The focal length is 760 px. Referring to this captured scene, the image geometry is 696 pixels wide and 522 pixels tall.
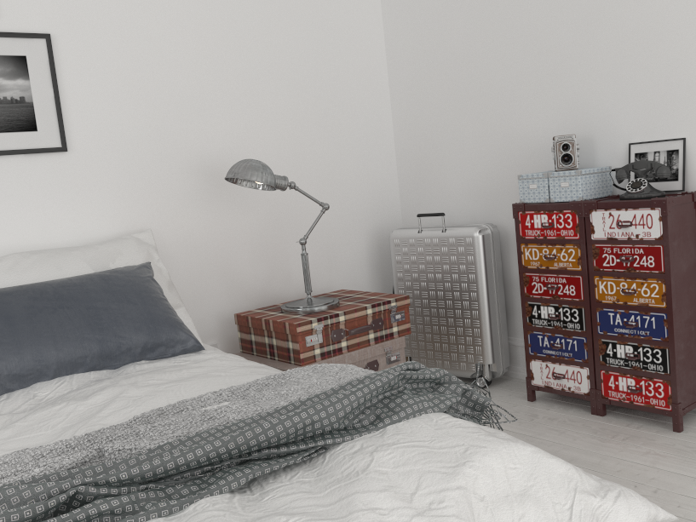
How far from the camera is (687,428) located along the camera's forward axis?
2.98m

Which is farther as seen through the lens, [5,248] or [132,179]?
[132,179]

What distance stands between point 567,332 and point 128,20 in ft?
7.85

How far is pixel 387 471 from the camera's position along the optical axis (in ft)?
5.24

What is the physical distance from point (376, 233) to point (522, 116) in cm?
111

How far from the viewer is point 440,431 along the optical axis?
177cm

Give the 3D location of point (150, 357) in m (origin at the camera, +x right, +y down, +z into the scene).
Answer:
(-0.72, 0.35, 2.78)

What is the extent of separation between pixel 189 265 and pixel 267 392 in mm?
1598

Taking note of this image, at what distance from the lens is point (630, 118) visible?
3210mm

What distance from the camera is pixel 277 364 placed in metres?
3.24

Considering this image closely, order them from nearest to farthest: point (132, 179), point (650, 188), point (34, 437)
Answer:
point (34, 437)
point (650, 188)
point (132, 179)

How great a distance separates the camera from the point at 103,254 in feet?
10.2

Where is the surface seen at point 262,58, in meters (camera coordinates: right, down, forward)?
(-0.43, -1.02, 3.83)

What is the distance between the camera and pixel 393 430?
1.78m

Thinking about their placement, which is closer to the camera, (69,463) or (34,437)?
(69,463)

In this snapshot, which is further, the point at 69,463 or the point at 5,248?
the point at 5,248

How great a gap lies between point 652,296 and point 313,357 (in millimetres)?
1404

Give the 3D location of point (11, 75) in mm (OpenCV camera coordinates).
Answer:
(-1357, -750, 3103)

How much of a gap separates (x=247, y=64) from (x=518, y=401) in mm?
2112

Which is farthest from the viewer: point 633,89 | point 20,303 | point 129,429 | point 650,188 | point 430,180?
point 430,180

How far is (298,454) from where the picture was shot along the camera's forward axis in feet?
5.63

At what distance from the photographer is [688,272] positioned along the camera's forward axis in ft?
9.75

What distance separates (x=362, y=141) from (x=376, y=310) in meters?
1.23
